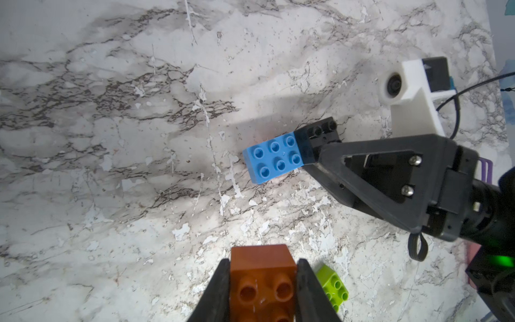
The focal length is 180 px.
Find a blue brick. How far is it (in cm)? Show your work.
Position in the image: (272, 158)
Opposite edges: (247, 168), (298, 149)
Span in the image = sqrt((298 - 247)^2 + (168 - 149)^2) = 54 px
Actual span: about 5.1 cm
Distance = focal length * actual span / span in the image = 180 * 5.1 / 54 = 17.0 cm
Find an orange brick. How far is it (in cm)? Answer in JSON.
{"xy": [263, 266], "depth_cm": 8.4}
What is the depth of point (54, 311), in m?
0.141
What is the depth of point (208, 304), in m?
0.064
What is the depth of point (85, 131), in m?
0.152
